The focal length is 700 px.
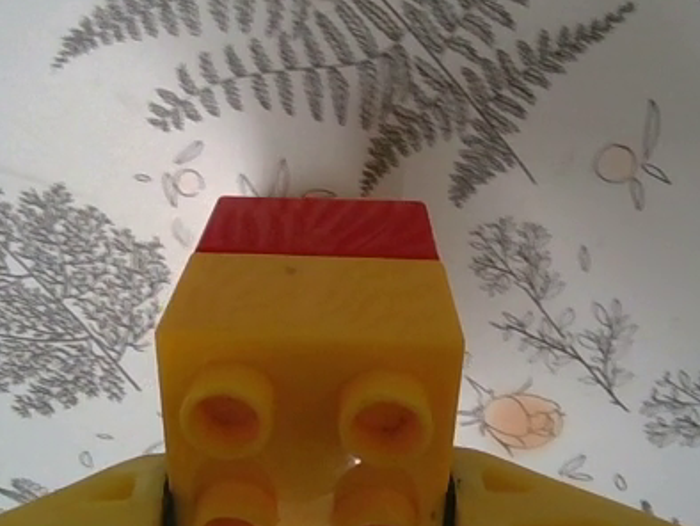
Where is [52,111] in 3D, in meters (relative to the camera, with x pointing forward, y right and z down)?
(0.137, -0.061, -0.031)

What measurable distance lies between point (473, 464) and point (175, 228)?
8.8 centimetres

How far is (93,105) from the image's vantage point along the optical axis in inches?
5.39

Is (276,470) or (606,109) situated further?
(606,109)

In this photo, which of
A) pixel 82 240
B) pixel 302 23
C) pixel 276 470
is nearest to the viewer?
pixel 276 470

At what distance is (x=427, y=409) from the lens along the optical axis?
76mm

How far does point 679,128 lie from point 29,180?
134 mm

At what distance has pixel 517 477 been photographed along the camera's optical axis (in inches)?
3.29

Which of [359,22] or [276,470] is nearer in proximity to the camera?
[276,470]

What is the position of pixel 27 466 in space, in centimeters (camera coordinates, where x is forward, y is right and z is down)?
(17.9, -8.5, 5.4)

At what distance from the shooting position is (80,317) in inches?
6.26

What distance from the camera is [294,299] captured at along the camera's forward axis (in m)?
0.081

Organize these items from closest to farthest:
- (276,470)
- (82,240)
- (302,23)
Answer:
(276,470) < (302,23) < (82,240)

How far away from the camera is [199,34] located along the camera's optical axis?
0.429 feet

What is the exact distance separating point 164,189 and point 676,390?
12.5 centimetres

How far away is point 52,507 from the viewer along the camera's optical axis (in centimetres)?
7.4

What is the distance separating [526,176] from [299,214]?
0.059 metres

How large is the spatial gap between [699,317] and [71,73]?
5.66 inches

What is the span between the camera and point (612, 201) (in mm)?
147

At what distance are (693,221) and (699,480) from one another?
0.071 m

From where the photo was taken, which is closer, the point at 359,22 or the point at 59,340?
the point at 359,22

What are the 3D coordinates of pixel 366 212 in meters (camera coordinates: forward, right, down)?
(0.107, 0.002, -0.008)

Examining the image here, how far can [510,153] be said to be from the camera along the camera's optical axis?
0.466 feet
